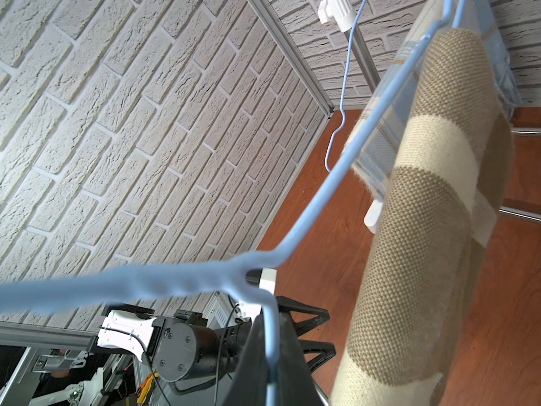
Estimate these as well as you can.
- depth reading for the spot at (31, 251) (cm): 55.4
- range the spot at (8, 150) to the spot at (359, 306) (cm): 72.4
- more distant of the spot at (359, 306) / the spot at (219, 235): spot at (219, 235)
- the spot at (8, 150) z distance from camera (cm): 48.8
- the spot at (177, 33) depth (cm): 58.9
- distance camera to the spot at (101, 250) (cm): 63.2
